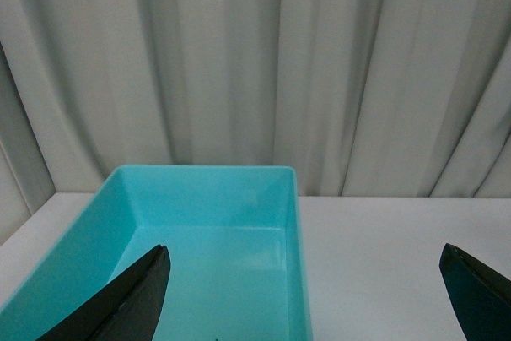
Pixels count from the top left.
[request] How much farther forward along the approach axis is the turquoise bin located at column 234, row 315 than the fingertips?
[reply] about 16.8 cm
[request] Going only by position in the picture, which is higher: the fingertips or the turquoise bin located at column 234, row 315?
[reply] the fingertips
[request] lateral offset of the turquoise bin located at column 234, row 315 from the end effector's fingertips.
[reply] left: 4.7 cm
